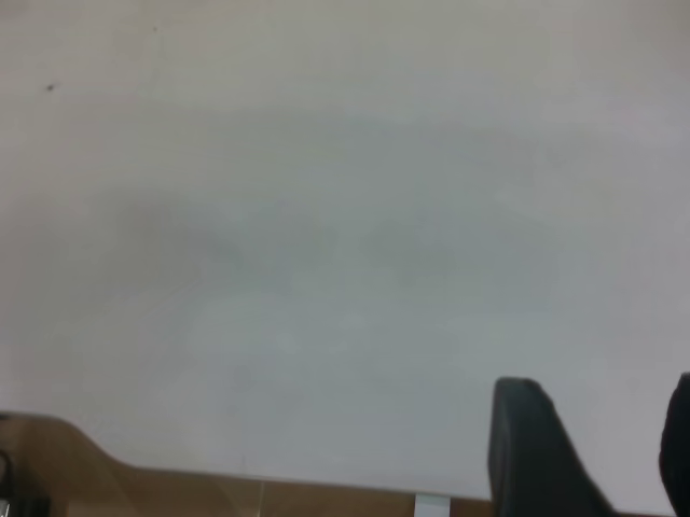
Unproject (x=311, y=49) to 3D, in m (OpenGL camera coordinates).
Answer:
(-0.022, 0.170, -0.518)

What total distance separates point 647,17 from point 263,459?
0.447 m

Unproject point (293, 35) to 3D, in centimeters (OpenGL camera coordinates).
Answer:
(-3.6, 18.2, -52.3)

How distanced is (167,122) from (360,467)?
287mm

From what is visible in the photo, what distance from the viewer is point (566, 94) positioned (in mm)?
500

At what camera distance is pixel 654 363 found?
421 mm

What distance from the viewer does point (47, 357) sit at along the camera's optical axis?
0.427m

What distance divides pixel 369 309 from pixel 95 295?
18.4 cm

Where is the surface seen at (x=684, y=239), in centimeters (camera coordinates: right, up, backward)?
(23.6, 1.7, -45.3)

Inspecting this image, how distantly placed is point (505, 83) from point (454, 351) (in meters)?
0.217

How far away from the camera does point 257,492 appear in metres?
0.394

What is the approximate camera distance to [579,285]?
1.448 ft

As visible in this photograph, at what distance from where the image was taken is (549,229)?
457mm

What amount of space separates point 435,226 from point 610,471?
189 millimetres

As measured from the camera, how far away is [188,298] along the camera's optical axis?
0.441 metres

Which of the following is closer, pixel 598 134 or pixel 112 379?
pixel 112 379

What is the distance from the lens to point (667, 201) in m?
0.464

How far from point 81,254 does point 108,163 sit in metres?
0.073

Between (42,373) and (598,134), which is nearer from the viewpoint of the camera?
(42,373)

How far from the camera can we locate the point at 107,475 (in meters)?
0.399

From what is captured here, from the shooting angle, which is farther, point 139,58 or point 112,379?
point 139,58
